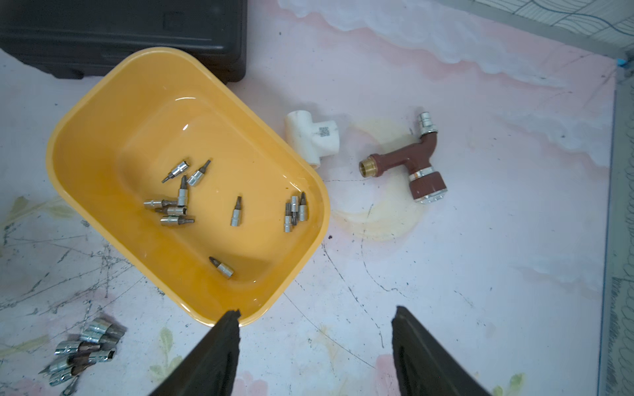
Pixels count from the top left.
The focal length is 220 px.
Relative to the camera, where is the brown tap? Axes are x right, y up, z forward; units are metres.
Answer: [0.132, 0.006, 0.257]
